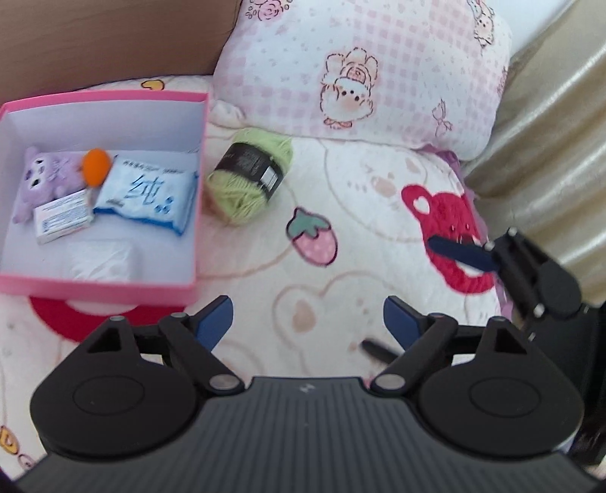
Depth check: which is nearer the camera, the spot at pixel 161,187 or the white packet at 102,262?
The white packet at 102,262.
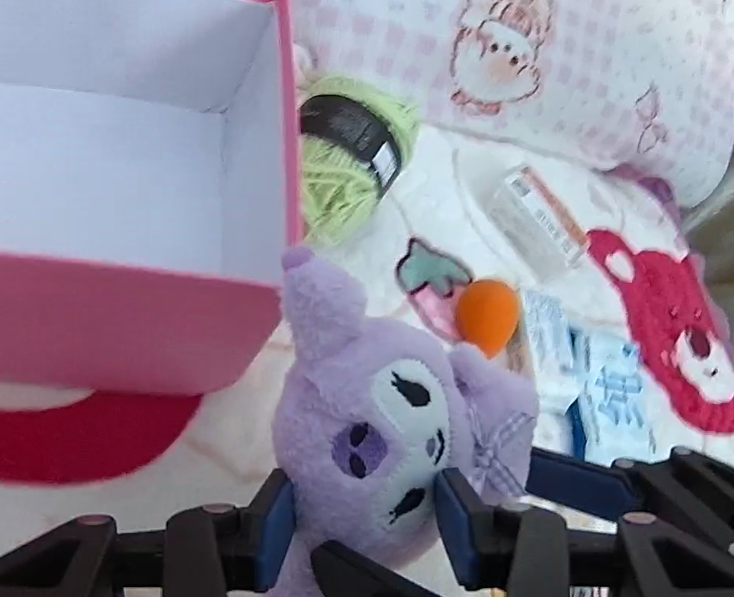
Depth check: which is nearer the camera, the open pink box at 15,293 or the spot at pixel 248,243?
The open pink box at 15,293.
